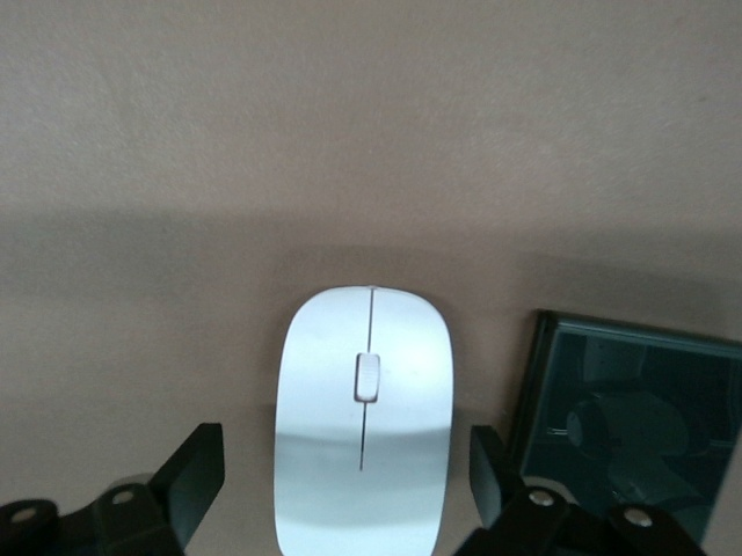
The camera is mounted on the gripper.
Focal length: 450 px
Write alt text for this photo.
A white computer mouse and a dark reflective panel on a brownish surface, seen between black gripper fingers.

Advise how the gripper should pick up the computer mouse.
Close the jaws gently on its left and right sides, keeping off the scroll wheel on top.

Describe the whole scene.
A white computer mouse with a scroll wheel lies on a plain brownish surface, with a dark, glossy, dark-framed panel to its right. Two black gripper fingers reach in from the bottom corners, and soft shadows fall across the surface.

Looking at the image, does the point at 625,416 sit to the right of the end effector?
Yes

